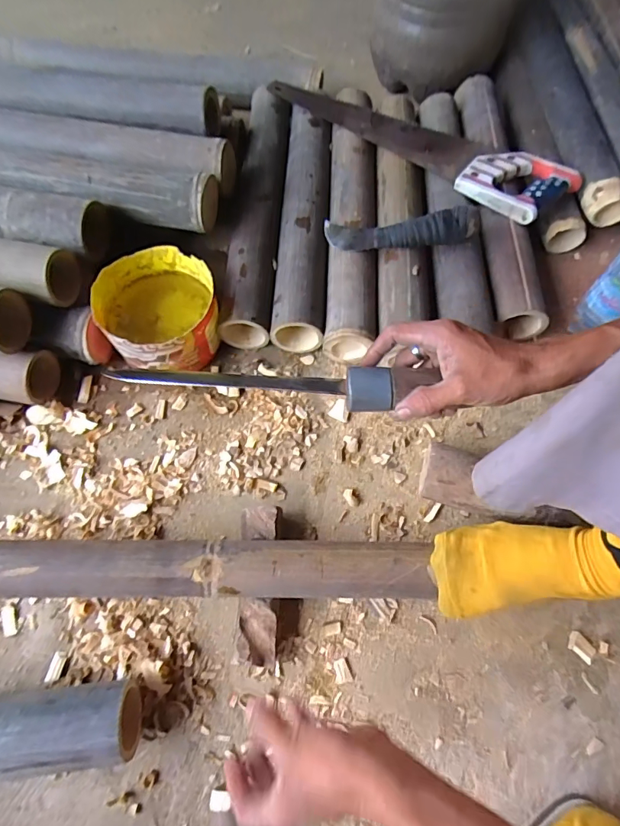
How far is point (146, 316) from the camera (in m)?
0.565
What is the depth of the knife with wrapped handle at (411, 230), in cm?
61.8
